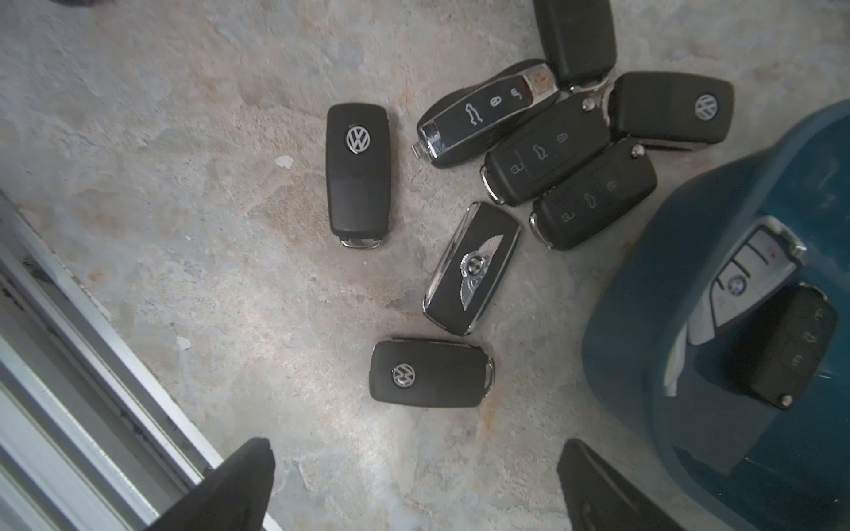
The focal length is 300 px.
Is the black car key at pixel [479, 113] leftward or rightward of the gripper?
right
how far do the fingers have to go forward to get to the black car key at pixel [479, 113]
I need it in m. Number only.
0.115
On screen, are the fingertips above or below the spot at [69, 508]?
above
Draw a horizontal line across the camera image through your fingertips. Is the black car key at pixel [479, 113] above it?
yes
